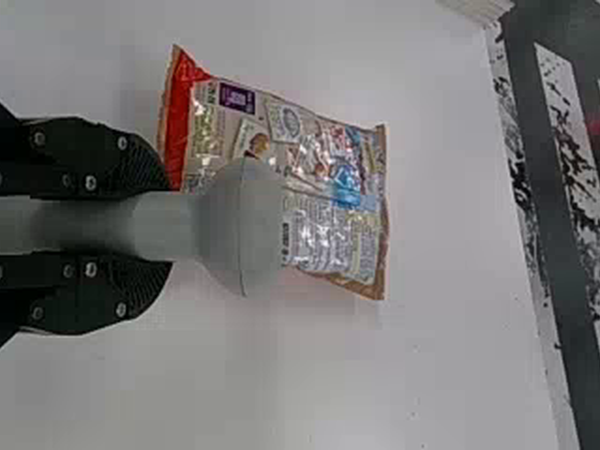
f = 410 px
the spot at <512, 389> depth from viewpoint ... 461 millimeters
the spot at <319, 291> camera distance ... 368 millimeters
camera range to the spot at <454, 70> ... 573 millimeters
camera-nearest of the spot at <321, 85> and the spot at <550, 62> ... the spot at <321, 85>
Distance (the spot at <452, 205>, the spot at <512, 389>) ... 221 millimeters
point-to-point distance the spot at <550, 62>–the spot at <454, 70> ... 2446 millimeters
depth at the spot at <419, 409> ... 389 millimeters
